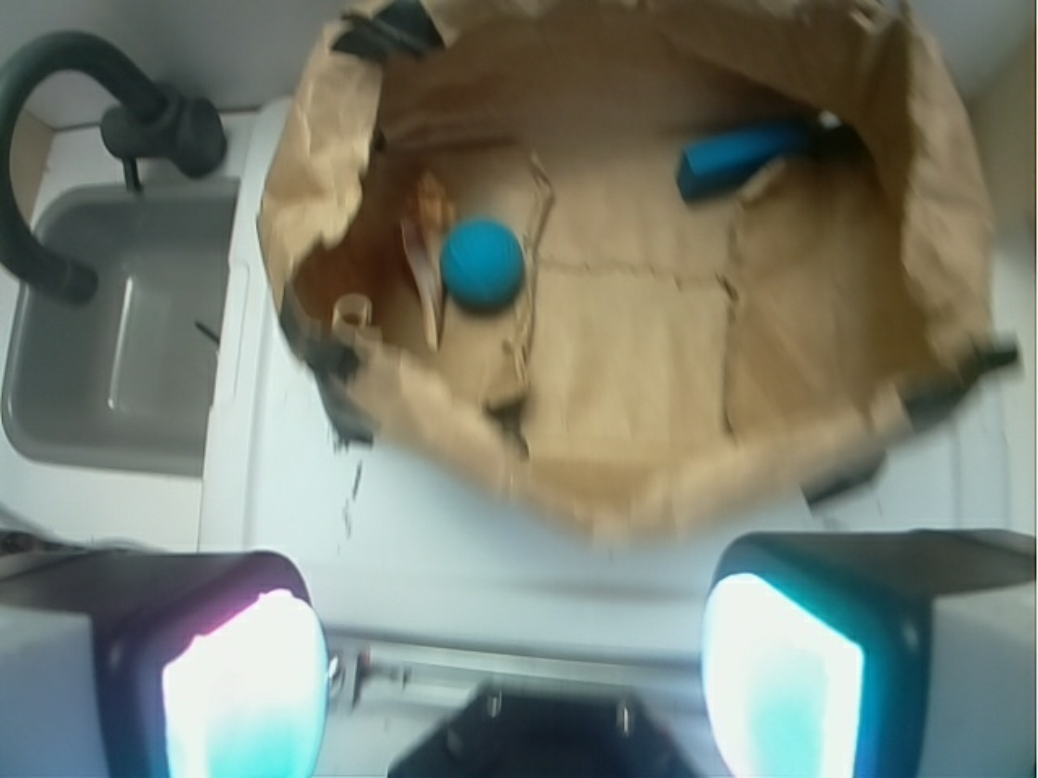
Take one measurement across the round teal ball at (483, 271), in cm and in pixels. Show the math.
Actual size ≈ 4.2 cm
Edge pixels: (483, 219), (483, 310)
Size in pixels = 310 − 219 = 91 px
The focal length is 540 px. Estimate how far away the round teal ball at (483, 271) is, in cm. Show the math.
Distance = focal length × actual size / size in pixels = 540 × 4.2 / 91 = 24.9 cm
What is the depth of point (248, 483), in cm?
29.2
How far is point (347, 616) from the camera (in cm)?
27.7
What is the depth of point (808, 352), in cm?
24.7
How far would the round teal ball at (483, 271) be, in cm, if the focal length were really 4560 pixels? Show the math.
Distance = focal length × actual size / size in pixels = 4560 × 4.2 / 91 = 210.5 cm
